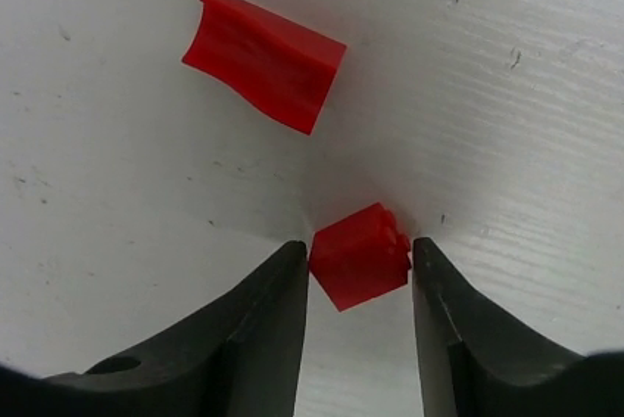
For my lab report, what is the width of the small red plastic brick at pixel (x=280, y=65) in millimetres? No need to be exact.

19 millimeters.

Length of the small red plastic brick at pixel (x=280, y=65) (longest side)?
[A] 31 millimeters [B] 50 millimeters

[A] 31 millimeters

